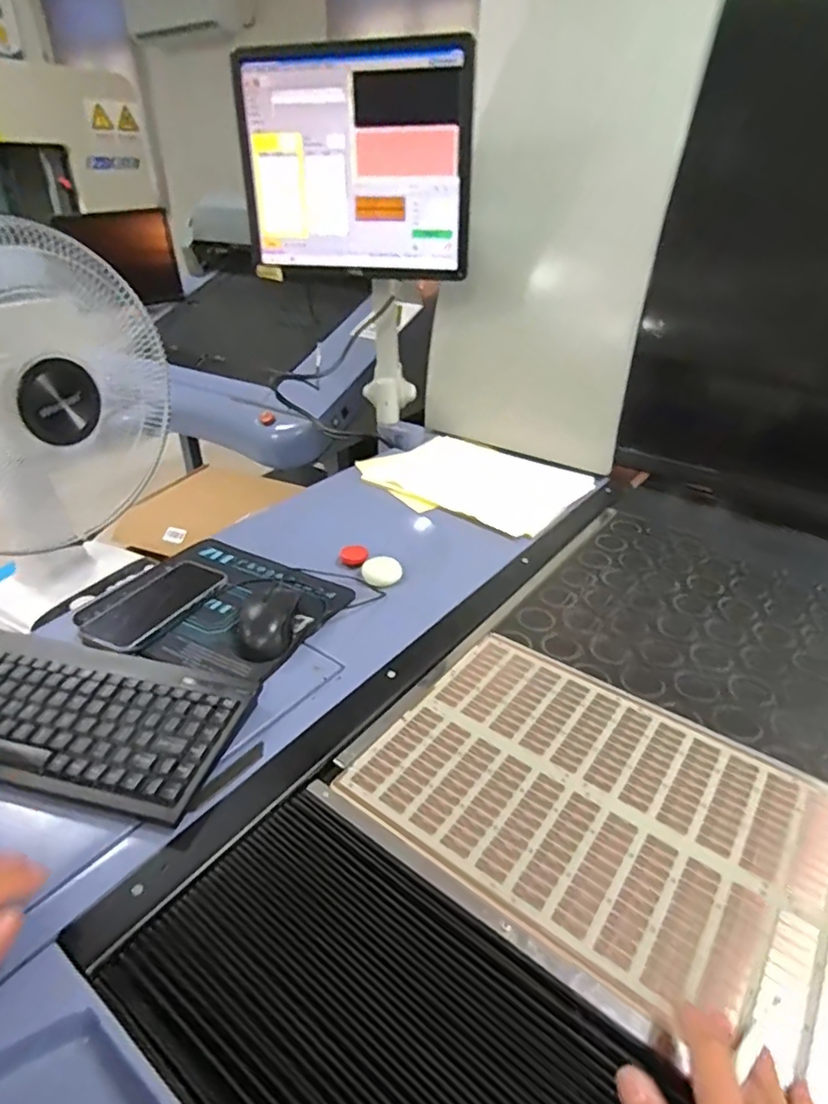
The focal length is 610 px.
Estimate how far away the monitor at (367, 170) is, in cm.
94.6
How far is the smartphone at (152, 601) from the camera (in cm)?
69.8
